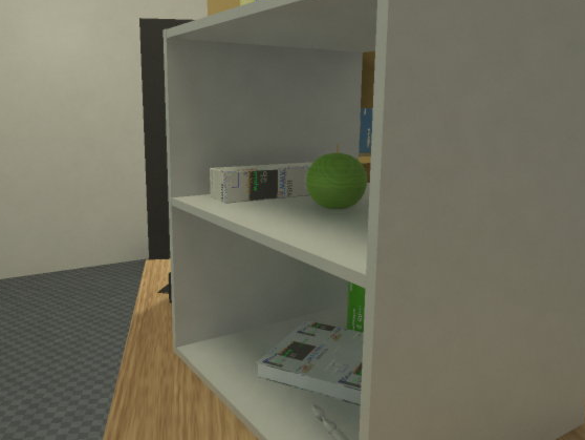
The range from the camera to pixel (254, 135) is 0.694 m.
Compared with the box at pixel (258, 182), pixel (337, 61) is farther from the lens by 0.119 m.
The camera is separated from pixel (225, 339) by 0.713 m.
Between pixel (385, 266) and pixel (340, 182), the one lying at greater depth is pixel (340, 182).
